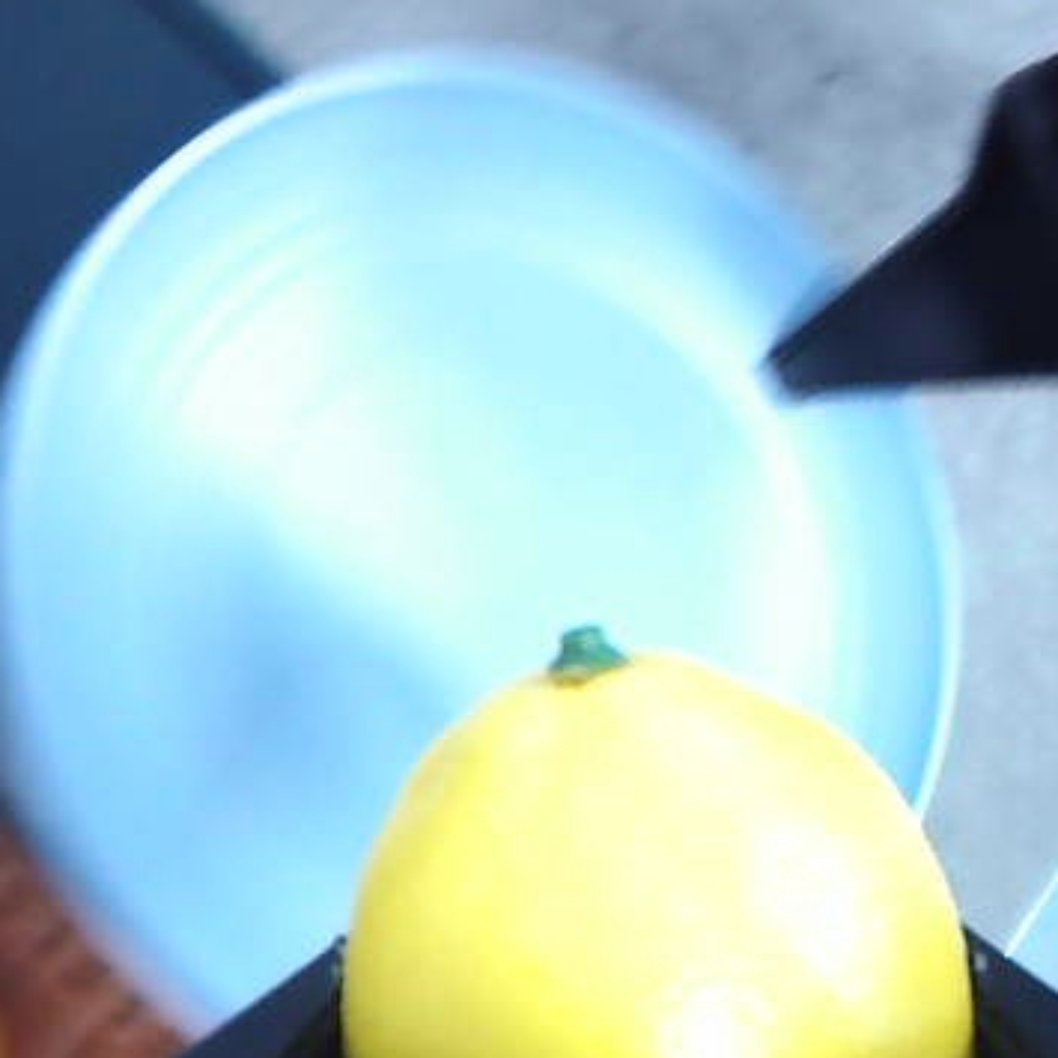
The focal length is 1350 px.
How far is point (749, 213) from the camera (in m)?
0.294
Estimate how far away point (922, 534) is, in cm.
31.3
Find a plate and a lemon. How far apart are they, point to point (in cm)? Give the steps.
Plate: at (391, 394), depth ≈ 28.7 cm
Lemon: at (657, 996), depth ≈ 9.2 cm
Gap across the image ≈ 10.1 cm
Depth gap = 28.7 − 9.2 = 19.5 cm
Total distance = √(gap across the image² + depth gap²) = √(10.1² + 19.5²) = 22.0 cm
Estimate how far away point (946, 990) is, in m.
0.106
